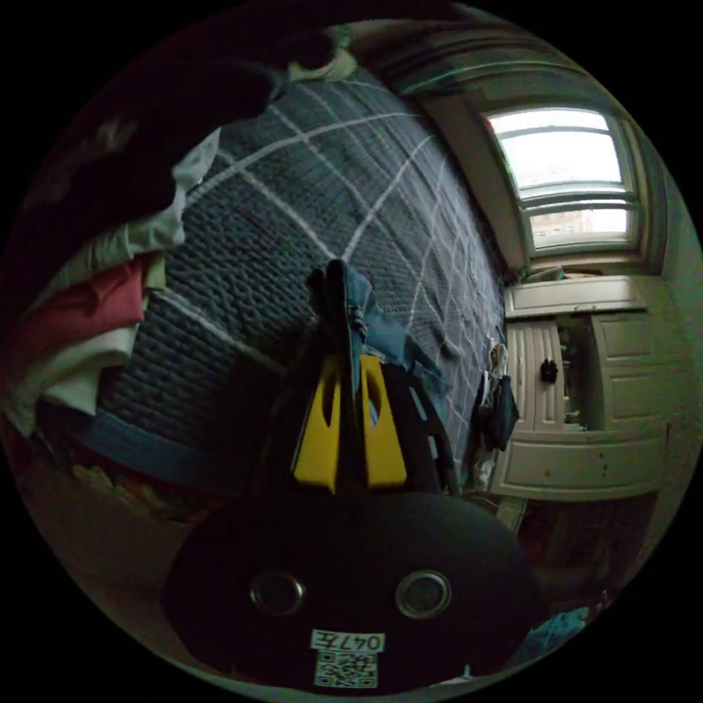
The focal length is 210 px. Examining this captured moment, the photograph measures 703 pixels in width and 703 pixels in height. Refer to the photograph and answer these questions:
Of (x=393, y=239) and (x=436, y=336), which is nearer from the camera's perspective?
(x=393, y=239)

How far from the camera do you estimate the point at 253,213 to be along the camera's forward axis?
22.8cm

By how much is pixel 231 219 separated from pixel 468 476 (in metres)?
1.739

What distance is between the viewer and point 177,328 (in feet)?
0.560

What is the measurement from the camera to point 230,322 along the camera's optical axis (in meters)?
0.217

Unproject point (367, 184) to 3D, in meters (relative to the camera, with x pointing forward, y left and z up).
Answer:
(0.419, -0.035, 0.447)

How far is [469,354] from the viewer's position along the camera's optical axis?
1076mm

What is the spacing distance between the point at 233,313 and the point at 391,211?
0.509m

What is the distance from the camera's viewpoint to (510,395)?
3.851 feet

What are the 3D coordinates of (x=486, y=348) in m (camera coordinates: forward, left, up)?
(1.458, -1.062, 0.079)

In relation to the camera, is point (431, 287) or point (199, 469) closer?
point (199, 469)

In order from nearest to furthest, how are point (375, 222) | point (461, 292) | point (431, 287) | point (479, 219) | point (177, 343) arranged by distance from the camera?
point (177, 343), point (375, 222), point (431, 287), point (461, 292), point (479, 219)

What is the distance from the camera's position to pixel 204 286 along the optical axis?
0.629 feet

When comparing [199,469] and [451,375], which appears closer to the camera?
[199,469]

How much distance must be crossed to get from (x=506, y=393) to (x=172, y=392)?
1.520 m

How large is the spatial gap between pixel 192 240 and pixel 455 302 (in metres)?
0.975

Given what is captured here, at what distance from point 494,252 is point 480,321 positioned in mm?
1800

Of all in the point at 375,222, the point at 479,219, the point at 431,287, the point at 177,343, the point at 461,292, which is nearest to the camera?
the point at 177,343

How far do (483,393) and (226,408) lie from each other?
1.428 meters

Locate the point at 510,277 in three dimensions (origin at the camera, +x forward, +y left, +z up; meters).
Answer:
(2.384, -2.307, 1.197)

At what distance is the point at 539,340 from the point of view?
6.111ft

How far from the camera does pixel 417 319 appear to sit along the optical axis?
574 millimetres

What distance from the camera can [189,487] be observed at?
165mm
